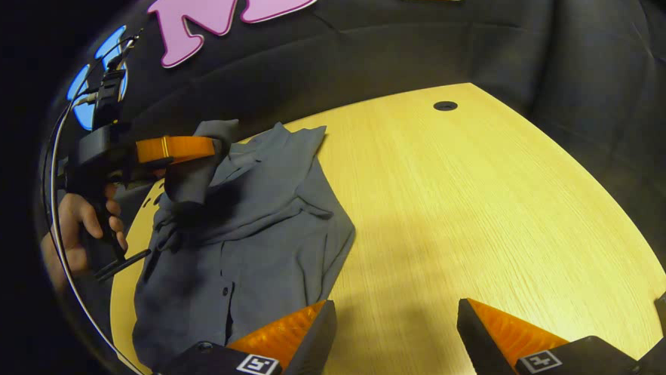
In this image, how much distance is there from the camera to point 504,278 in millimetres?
179

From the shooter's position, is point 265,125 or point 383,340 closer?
point 383,340

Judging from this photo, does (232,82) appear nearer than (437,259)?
No

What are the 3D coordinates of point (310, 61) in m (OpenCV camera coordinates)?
(-0.067, -0.315, 0.472)

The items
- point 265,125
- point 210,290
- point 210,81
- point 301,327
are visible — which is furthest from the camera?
point 265,125

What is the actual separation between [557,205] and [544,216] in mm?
31

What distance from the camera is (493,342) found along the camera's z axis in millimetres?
67

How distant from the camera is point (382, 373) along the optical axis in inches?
6.26

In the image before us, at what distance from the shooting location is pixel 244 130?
24.48 inches

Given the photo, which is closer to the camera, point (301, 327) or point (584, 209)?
point (301, 327)

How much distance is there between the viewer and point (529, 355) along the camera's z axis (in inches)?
1.88

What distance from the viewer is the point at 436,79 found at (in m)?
0.525

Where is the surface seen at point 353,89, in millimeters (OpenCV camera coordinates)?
(38, -274, 553)

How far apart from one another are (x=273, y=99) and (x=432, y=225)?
0.495 meters

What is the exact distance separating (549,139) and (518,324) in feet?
1.319

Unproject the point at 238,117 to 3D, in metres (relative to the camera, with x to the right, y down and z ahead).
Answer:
(-0.256, -0.207, 0.580)

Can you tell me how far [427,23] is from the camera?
1.263 ft

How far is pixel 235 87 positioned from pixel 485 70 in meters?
0.629

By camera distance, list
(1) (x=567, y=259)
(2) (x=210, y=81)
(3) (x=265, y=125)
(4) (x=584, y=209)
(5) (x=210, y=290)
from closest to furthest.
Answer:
(1) (x=567, y=259)
(4) (x=584, y=209)
(5) (x=210, y=290)
(2) (x=210, y=81)
(3) (x=265, y=125)

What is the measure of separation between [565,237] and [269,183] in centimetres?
44.6

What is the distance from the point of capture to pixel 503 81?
18.70 inches

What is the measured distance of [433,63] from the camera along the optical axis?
1.582 feet

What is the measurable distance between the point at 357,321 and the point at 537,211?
25.8cm
